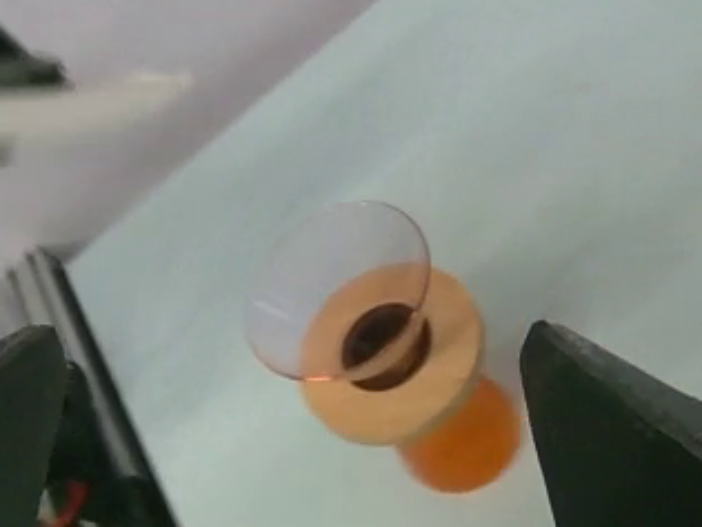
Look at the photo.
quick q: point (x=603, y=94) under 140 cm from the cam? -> Yes.
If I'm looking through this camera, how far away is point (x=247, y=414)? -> 73.5 cm.
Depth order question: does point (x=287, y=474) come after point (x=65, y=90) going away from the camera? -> Yes.
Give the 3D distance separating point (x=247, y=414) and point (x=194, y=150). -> 41.1 cm.
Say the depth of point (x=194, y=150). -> 103.3 cm.
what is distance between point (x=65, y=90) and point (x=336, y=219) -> 28.2 cm.
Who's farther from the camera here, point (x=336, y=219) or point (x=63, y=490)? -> Point (x=63, y=490).
